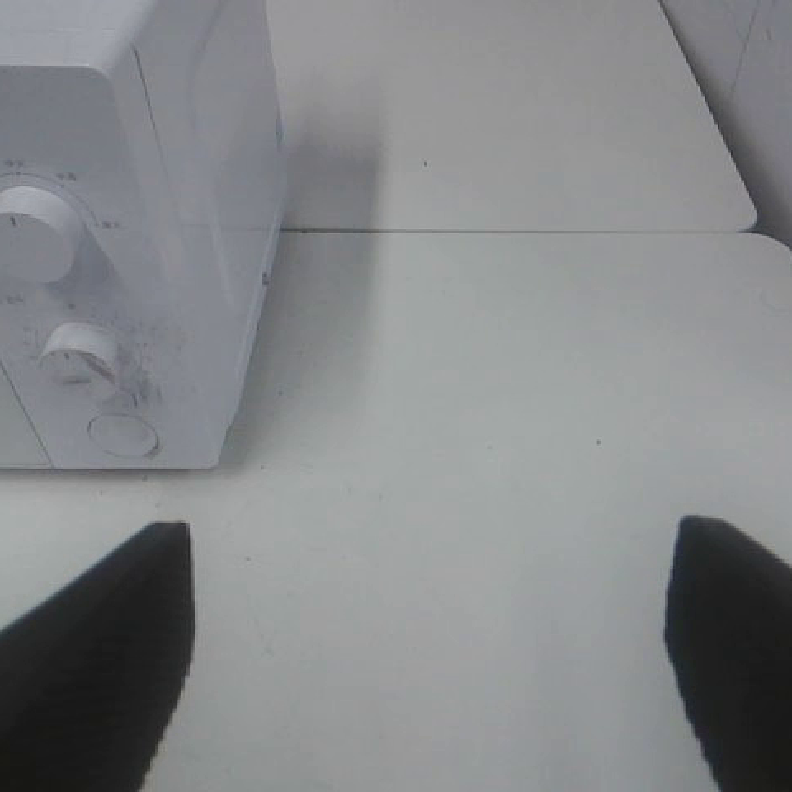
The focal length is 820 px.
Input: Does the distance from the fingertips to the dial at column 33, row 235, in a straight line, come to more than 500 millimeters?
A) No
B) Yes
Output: A
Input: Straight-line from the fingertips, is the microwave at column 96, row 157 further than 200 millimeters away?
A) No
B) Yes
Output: B
